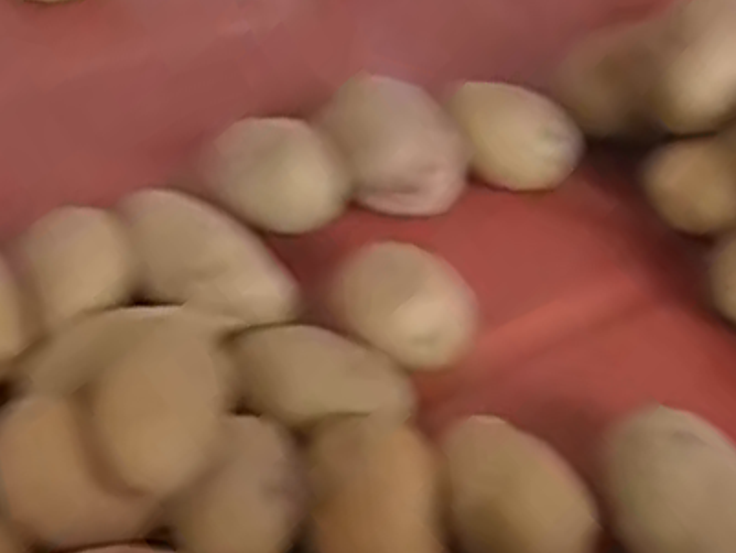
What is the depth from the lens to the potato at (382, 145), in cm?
57.1
